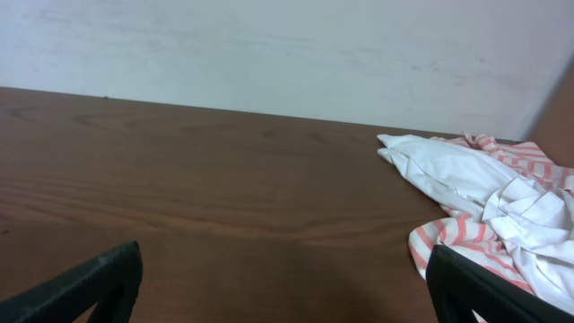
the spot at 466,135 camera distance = 23.2 in.
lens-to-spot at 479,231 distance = 12.1 in.
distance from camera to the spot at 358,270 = 11.7 in.
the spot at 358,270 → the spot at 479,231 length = 5.4 in.
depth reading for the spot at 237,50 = 21.4 in.
